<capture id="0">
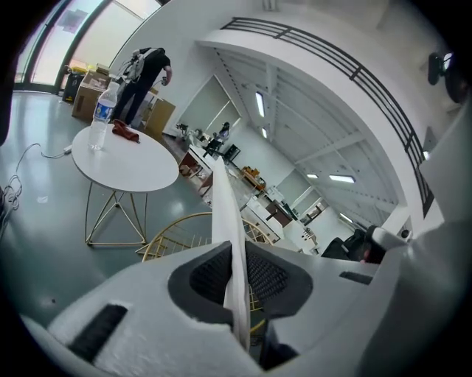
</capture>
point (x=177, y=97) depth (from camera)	242 cm
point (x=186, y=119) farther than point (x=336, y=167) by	76 cm
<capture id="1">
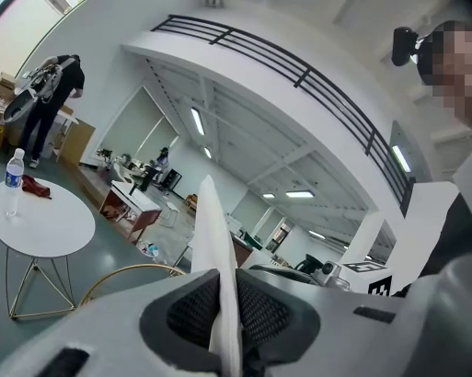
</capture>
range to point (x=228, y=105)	255 cm
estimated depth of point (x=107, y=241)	108 cm
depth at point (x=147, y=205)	157 cm
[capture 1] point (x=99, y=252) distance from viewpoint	88 cm
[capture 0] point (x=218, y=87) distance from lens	324 cm
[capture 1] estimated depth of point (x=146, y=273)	111 cm
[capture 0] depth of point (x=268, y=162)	516 cm
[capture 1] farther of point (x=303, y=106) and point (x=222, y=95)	Point (x=222, y=95)
